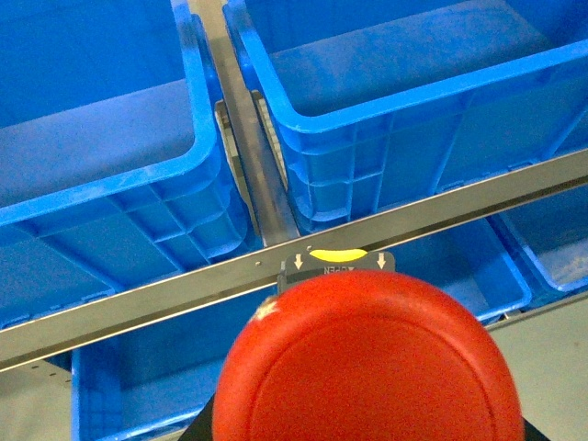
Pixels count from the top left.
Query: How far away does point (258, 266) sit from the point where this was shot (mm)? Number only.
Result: 390
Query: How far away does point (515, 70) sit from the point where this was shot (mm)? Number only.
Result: 257
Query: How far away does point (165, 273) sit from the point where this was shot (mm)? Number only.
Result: 360
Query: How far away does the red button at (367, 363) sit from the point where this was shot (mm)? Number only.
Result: 69
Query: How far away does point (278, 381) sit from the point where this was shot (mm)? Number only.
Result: 66
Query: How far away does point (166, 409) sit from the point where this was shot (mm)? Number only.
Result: 790
